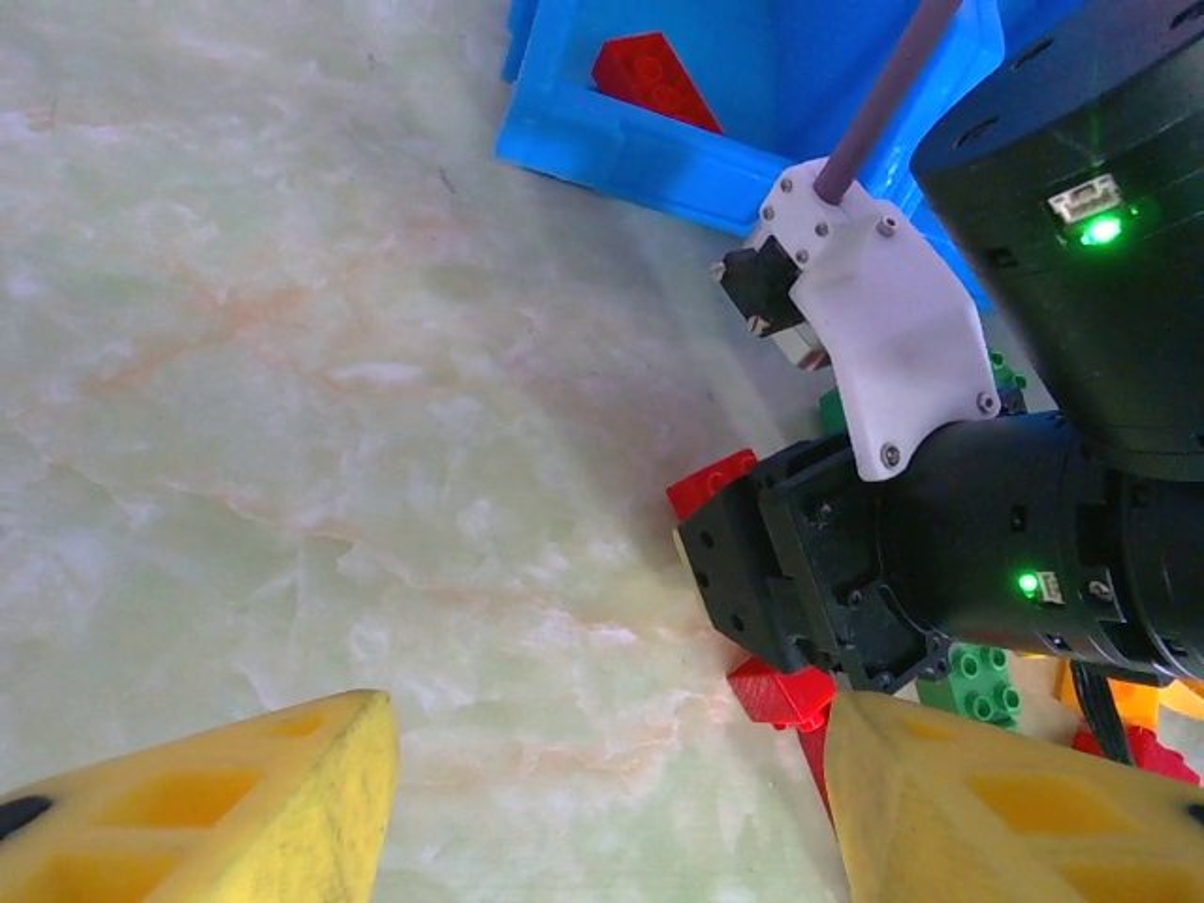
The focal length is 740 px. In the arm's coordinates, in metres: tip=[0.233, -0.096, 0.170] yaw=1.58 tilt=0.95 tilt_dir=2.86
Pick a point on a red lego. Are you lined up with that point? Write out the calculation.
Red lego: at (636, 70)
Spot straight below the gripper: (422, 716)
Error right in the image: about 0.057 m
Error up in the image: about 0.263 m
Image right, in the arm's axes = (cos(yaw), sin(yaw)) = (cos(1.58), sin(1.58)) = (-0.009, 1.000)
Image up, in the arm's axes = (-sin(yaw), cos(yaw)) = (-1.000, -0.009)
Move = error right * image right + error up * image up = 0.057 * (-0.009, 1.000) + 0.263 * (-1.000, -0.009) = (-0.264, 0.055) m
Target = tip + move = (0.233, -0.096) + (-0.264, 0.055) = (-0.031, -0.041) m
Length of the move = sqrt((-0.264)^2 + 0.055^2) = 0.270 m
Lined up (within 0.02 m)? 0.270 >= 0.02, so no
